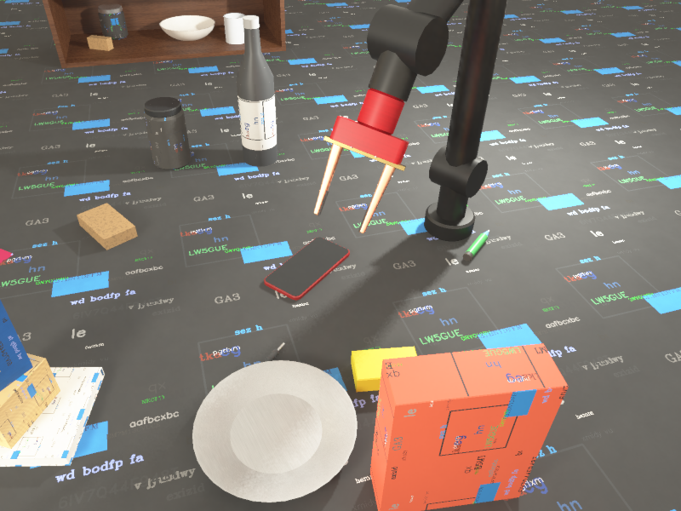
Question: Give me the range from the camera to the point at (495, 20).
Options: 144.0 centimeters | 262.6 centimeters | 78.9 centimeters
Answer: 78.9 centimeters

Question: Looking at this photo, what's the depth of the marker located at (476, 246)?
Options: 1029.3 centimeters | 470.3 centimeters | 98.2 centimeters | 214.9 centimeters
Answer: 98.2 centimeters

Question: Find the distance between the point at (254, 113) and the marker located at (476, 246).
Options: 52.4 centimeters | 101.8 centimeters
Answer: 52.4 centimeters

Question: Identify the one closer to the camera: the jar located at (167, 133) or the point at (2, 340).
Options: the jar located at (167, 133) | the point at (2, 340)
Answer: the point at (2, 340)

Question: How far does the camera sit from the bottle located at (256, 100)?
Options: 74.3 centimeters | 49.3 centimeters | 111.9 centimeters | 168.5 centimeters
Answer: 111.9 centimeters

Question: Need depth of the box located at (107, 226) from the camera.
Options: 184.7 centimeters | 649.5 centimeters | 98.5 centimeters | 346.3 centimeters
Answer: 98.5 centimeters

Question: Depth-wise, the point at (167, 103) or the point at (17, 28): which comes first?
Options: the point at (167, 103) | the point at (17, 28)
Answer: the point at (167, 103)

